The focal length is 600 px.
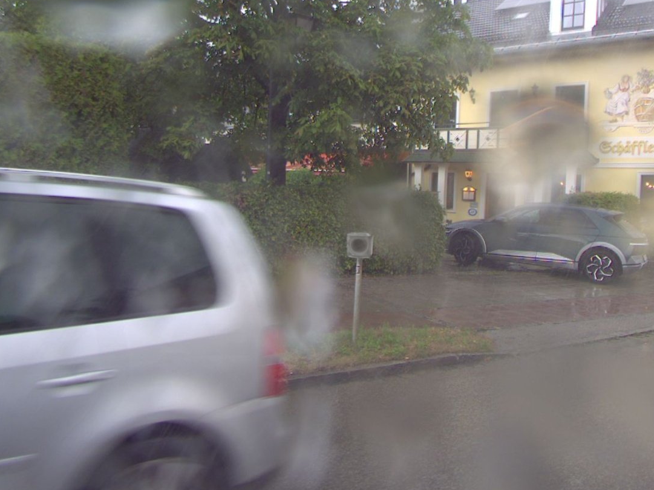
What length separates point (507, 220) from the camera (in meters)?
14.0

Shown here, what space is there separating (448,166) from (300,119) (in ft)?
45.3

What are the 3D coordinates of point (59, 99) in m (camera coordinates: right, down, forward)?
(-3.56, -1.86, 7.76)

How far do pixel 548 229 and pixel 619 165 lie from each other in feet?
26.6

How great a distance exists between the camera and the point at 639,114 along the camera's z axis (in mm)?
19297

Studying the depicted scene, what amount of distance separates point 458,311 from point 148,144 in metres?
5.29

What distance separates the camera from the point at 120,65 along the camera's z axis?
8.60m

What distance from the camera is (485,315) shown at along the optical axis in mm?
8459

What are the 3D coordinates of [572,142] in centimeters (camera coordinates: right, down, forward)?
(790, -319, 1928)

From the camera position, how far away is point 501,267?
13708 mm

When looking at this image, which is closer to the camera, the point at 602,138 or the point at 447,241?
the point at 447,241

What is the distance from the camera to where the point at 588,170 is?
66.5 ft

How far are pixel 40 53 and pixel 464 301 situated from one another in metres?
6.83

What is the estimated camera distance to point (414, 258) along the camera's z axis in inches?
479

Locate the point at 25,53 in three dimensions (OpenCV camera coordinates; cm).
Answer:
(-382, -234, 735)

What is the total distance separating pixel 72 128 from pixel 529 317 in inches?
269

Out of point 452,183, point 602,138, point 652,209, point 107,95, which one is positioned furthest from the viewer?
point 452,183

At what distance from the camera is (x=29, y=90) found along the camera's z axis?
7467 millimetres

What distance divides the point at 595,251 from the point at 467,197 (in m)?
9.71

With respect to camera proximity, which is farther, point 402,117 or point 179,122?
point 402,117

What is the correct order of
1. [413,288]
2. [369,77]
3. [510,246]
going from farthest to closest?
1. [510,246]
2. [413,288]
3. [369,77]

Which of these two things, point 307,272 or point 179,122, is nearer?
point 307,272

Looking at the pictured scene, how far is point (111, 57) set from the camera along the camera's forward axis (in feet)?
27.1
